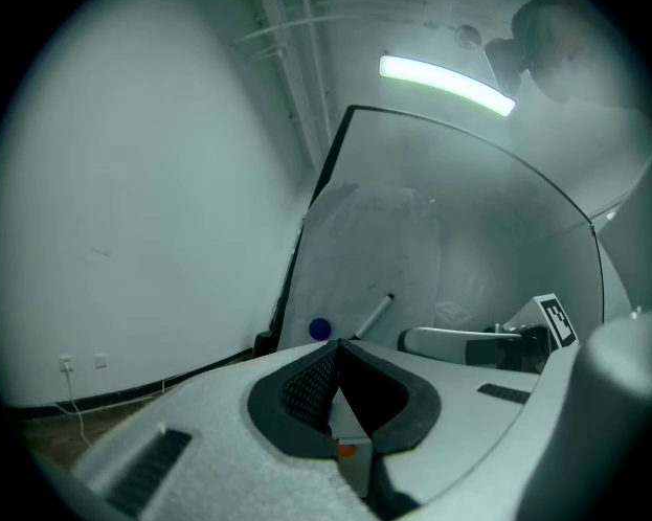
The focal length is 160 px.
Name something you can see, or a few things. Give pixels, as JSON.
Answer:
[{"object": "ceiling light", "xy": [446, 82]}]

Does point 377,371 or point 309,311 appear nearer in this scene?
point 377,371

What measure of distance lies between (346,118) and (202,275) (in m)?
1.60

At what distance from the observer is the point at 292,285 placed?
225mm

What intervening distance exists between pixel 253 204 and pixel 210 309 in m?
1.25

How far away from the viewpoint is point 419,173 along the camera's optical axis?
25.0 centimetres

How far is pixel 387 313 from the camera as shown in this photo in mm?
201

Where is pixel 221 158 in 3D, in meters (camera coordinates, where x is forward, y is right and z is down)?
(1.170, -0.972, -0.947)

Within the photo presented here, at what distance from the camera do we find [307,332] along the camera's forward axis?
0.21m

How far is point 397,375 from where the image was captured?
0.194ft

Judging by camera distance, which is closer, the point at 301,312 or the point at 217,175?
the point at 301,312

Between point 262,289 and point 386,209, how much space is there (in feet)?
7.38

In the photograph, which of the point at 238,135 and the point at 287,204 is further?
the point at 287,204

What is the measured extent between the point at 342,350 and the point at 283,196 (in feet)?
8.14

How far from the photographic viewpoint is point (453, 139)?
0.27 metres

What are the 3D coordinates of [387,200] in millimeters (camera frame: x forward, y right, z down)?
(226, 95, -93)

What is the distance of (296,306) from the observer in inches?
8.48

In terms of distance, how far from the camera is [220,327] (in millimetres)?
1509
